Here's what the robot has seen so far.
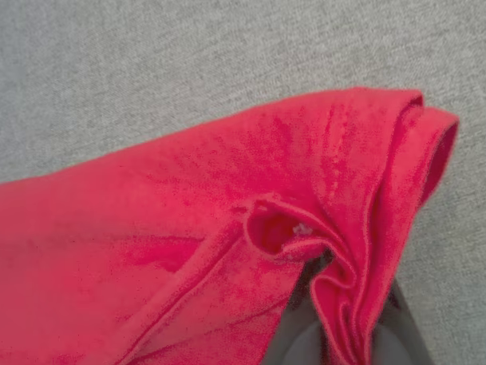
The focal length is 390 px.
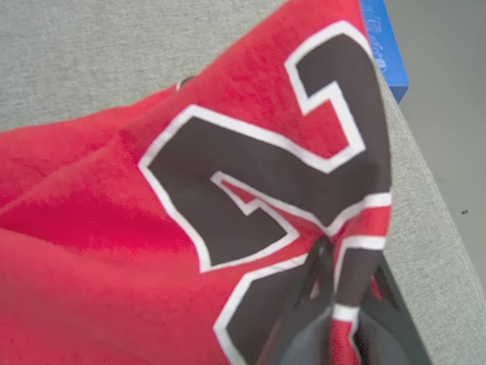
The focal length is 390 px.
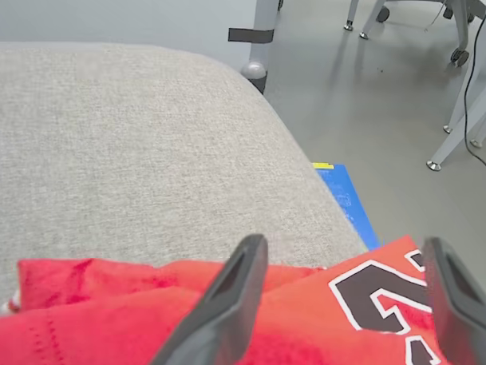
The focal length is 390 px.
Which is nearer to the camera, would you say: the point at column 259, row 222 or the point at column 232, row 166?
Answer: the point at column 259, row 222
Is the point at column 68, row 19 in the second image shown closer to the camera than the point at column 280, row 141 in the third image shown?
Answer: yes
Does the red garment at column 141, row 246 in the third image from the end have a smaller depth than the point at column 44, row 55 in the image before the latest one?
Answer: yes
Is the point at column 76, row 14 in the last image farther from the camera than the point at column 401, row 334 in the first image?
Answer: yes
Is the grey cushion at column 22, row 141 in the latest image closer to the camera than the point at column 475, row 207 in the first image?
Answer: no
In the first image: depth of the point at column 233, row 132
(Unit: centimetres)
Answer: roughly 12.7 cm
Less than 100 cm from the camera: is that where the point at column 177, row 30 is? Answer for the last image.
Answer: yes
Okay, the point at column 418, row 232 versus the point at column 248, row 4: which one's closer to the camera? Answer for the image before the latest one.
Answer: the point at column 418, row 232
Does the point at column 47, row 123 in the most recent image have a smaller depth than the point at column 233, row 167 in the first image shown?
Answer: no
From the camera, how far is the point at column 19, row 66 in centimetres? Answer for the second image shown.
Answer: roughly 22.0 cm
